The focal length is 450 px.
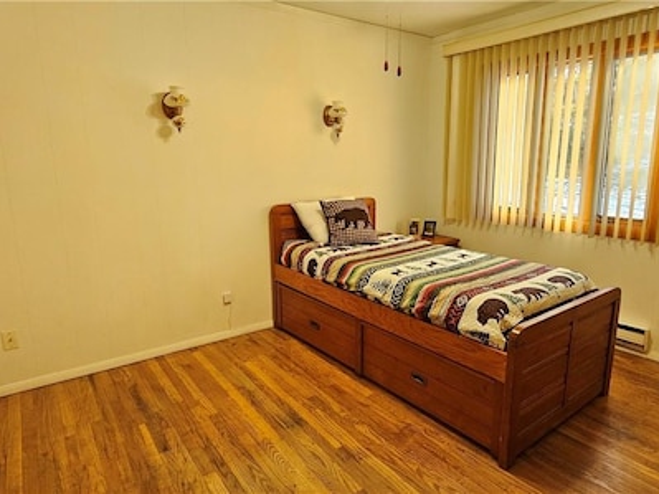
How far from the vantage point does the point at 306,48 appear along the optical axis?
334cm

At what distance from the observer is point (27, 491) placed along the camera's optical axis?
1.84 m

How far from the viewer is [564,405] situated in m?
2.16

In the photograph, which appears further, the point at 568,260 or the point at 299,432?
the point at 568,260

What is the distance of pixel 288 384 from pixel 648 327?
2332 mm

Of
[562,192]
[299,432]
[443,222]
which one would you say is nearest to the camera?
[299,432]

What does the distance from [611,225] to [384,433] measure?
6.85 ft

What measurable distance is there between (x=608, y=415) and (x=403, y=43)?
124 inches

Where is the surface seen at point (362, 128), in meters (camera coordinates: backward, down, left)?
(-3.76, -0.99, -0.28)

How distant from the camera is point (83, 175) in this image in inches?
104

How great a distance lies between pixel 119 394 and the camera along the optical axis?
8.41 feet

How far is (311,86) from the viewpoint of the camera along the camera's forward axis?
3.41m

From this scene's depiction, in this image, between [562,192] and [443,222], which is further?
[443,222]

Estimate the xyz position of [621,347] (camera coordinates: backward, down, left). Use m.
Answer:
(-2.98, 0.68, -1.97)

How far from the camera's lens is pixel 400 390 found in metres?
2.41

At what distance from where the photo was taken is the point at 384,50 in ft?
12.3

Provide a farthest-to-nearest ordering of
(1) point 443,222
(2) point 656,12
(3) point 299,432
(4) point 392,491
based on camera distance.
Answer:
(1) point 443,222 > (2) point 656,12 > (3) point 299,432 > (4) point 392,491

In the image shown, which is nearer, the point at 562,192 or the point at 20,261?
the point at 20,261

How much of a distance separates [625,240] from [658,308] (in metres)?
0.47

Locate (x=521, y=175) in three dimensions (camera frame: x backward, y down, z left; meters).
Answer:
(-3.45, -0.55, -1.48)

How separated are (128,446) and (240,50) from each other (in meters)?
2.44

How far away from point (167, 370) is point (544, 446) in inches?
83.8

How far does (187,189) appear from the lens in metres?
2.99
